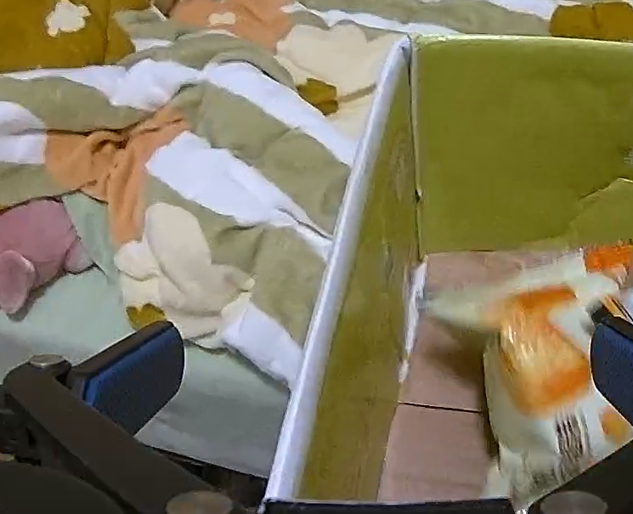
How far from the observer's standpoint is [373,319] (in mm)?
239

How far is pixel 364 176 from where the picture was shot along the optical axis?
0.225 meters

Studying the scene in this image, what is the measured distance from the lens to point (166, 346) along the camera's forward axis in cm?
13.4

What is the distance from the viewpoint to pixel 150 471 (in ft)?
0.240

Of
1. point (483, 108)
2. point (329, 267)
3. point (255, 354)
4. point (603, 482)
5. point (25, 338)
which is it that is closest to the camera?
point (603, 482)

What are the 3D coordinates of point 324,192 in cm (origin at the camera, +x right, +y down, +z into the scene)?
(0.8, -6.0, 58.9)

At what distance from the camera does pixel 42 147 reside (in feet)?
2.104

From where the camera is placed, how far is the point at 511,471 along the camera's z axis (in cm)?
23.6

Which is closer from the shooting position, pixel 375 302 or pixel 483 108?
pixel 375 302

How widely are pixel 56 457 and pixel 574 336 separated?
0.203 metres

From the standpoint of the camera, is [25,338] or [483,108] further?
[25,338]

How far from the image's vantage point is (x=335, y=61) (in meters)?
0.735

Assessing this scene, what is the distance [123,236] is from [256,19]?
385 mm

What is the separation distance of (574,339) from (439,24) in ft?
2.095

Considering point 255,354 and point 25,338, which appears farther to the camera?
point 25,338

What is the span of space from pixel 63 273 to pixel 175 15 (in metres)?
0.439

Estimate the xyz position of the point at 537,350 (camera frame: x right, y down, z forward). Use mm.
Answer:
(85, 38, 234)

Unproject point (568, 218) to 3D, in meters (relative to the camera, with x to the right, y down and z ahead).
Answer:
(0.135, -0.019, 0.320)

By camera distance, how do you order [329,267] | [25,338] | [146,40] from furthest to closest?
1. [146,40]
2. [25,338]
3. [329,267]

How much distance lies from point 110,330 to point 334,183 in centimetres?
27.2

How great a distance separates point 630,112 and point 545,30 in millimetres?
544

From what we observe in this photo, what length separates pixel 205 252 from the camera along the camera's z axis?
574 mm

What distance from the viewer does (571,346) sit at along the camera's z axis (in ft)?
0.752
